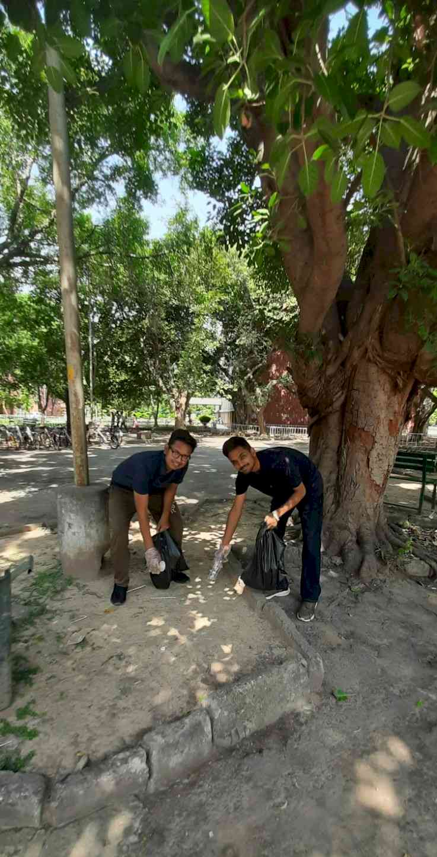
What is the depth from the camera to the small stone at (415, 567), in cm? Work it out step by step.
Edge pixels: (403, 568), (430, 568)
Actual span parallel to the image plane ≈ 28.9 cm
Span in the image = 430 - 403 = 27 px
Focal length ≈ 400 px
Distance from the camera = focal length * actual span / span in the image = 400 * 28.9 / 27 = 428.1 cm
